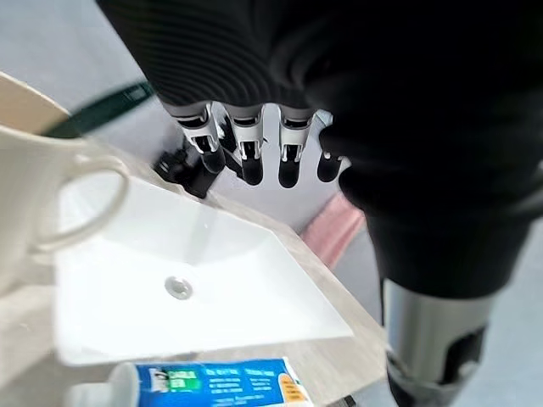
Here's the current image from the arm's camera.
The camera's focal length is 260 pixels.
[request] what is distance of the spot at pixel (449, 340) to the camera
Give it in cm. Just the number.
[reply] 7.1
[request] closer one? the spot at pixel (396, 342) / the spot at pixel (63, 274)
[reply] spot at pixel (396, 342)
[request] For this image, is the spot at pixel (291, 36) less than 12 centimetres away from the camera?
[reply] yes
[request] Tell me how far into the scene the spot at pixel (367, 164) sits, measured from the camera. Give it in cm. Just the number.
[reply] 6.3
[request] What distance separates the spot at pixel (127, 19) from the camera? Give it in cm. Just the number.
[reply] 6.4
